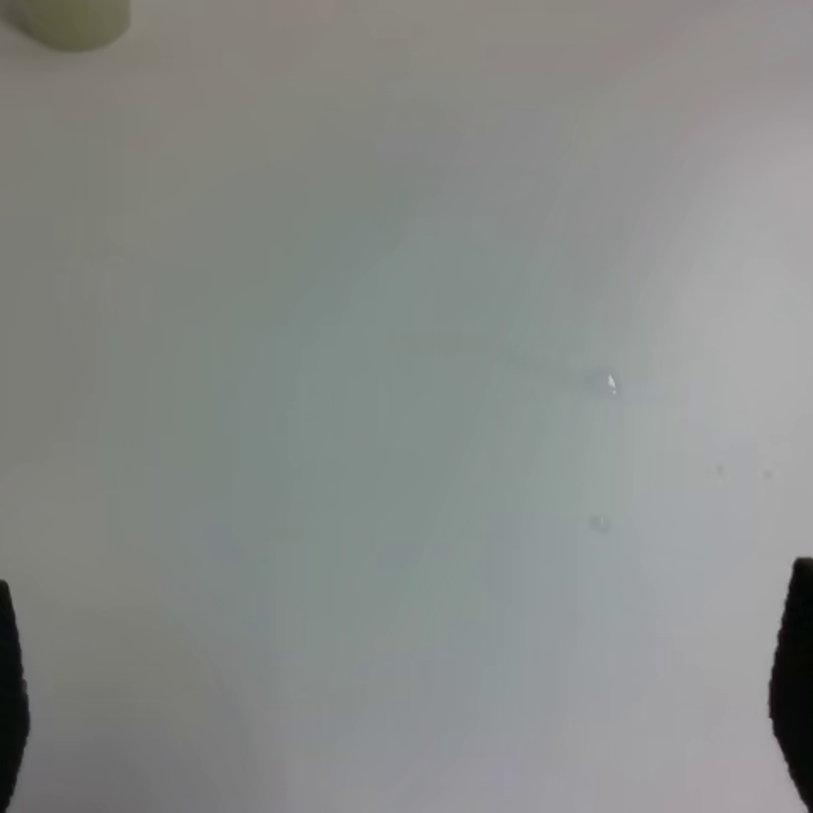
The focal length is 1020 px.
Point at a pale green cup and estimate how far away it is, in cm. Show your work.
Location: (75, 29)
Edge pixels: (26, 25), (127, 25)
Size in the image = 127 − 26 = 101 px
True size ≈ 5.1 cm
Depth = focal length × true size / size in the image = 1020 × 5.1 / 101 = 51.5 cm
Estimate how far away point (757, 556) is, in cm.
38.3
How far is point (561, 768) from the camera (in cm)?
33.2
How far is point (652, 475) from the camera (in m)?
0.402
